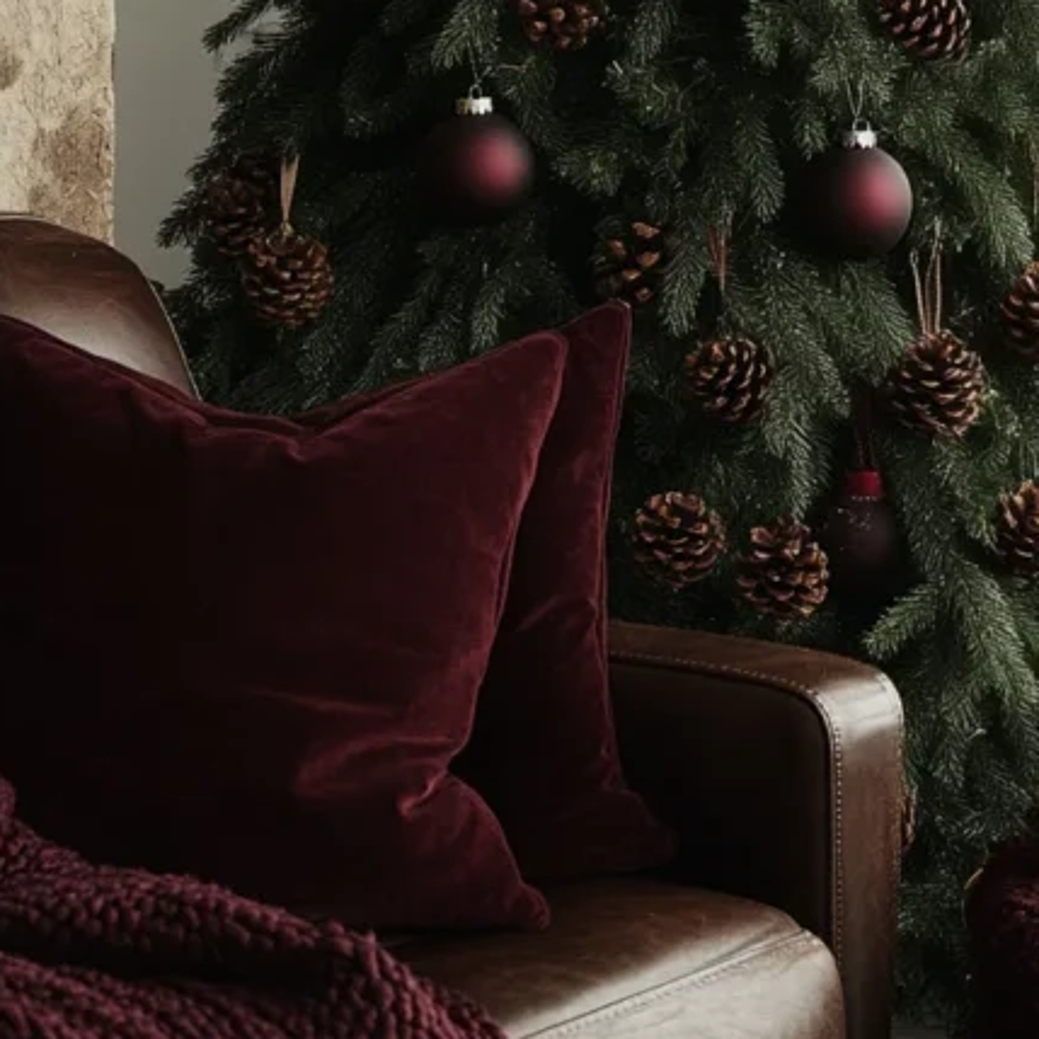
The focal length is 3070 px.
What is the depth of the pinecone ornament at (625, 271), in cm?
291.4
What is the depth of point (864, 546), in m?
2.963
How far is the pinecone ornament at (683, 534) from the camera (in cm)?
290.6
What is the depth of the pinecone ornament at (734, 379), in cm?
287.5
